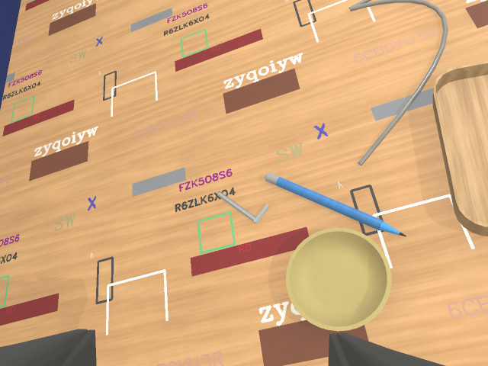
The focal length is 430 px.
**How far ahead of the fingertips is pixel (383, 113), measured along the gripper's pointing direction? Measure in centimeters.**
approximately 27.0 cm

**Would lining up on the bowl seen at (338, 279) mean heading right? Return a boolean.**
true

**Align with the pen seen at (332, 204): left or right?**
right

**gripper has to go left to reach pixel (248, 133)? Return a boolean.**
false

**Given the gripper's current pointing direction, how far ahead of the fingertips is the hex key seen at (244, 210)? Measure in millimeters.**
approximately 256 mm

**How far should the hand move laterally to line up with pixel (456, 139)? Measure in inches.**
right by 7.0 in

